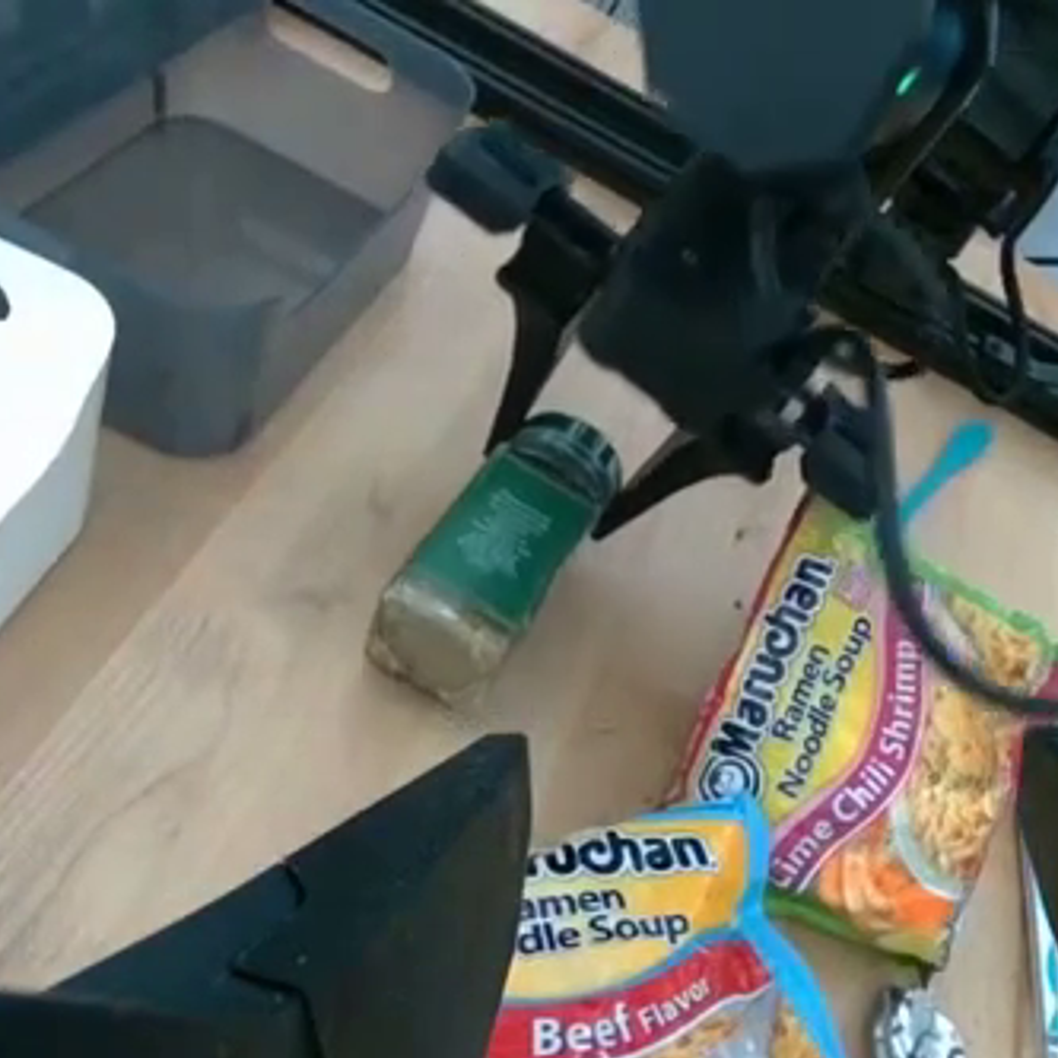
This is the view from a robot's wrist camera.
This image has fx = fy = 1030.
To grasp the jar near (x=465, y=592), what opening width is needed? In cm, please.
Approximately 4.2 cm.
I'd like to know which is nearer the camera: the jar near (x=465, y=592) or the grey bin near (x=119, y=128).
The jar is the nearer one.
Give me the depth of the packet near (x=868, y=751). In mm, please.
Its depth is about 347 mm.
